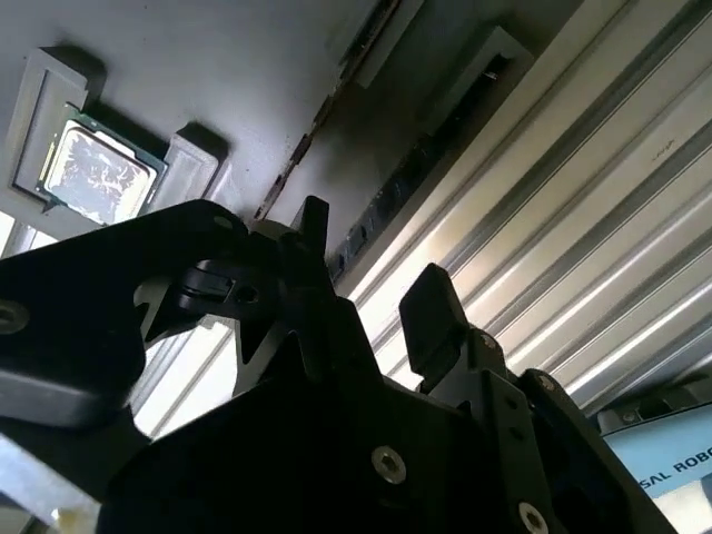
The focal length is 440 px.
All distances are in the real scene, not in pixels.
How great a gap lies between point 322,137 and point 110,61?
0.075 m

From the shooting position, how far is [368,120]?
156mm

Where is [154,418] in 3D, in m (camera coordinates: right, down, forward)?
(-0.111, 0.084, 0.241)

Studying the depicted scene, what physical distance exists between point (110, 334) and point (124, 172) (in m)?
0.106

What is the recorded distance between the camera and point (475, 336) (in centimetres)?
11.9

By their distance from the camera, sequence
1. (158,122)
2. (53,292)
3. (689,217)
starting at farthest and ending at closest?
1. (689,217)
2. (158,122)
3. (53,292)

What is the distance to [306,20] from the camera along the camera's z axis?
0.461 feet

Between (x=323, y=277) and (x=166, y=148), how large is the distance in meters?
0.093

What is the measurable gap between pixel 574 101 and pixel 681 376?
160mm

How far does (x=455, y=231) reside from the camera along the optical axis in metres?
0.186

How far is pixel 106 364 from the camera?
64 millimetres

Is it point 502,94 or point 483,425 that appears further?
point 502,94

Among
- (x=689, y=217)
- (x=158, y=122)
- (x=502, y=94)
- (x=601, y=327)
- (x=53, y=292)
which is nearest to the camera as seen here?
(x=53, y=292)

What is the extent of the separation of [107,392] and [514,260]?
169 millimetres

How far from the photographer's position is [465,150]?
169mm

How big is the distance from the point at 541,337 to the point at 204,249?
0.572ft

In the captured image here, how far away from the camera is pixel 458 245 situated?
0.189 meters

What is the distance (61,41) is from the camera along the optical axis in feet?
0.473

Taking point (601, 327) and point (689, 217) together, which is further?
point (601, 327)

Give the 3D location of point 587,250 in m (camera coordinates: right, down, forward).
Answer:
(0.101, -0.007, 0.190)

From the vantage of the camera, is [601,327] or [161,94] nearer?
[161,94]

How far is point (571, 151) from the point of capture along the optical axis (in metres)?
0.169

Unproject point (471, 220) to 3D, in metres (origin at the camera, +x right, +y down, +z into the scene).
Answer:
(0.048, -0.019, 0.183)
